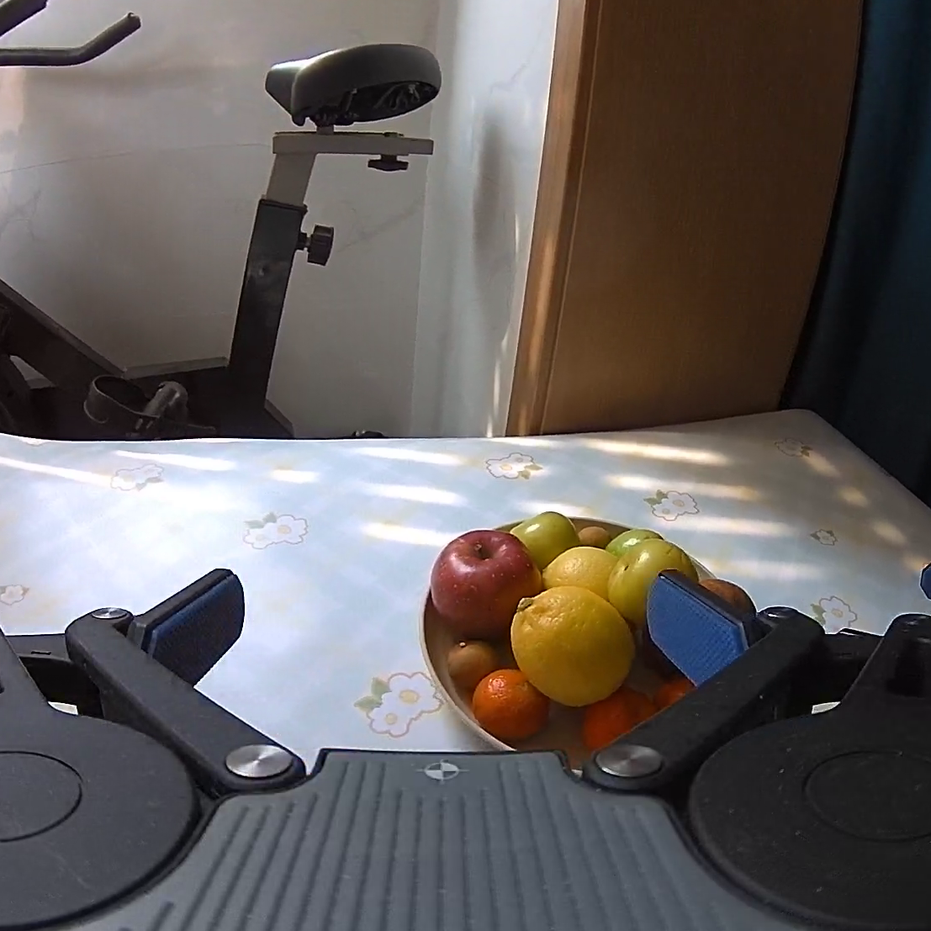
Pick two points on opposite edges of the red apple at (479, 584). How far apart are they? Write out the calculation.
Actual span: about 6.1 cm
Endpoints: (449, 625), (516, 537)
Span in pixels = sqrt((516 - 449)^2 + (625 - 537)^2) = 111 px
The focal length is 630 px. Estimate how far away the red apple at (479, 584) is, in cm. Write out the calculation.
Distance from the camera = focal length * actual span / span in pixels = 630 * 6.1 / 111 = 34.6 cm
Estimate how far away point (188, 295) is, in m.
1.039
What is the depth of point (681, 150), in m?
0.481
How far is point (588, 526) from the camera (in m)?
0.415
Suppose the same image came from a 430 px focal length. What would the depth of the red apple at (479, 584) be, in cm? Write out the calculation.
Distance from the camera = focal length * actual span / span in pixels = 430 * 6.1 / 111 = 23.6 cm
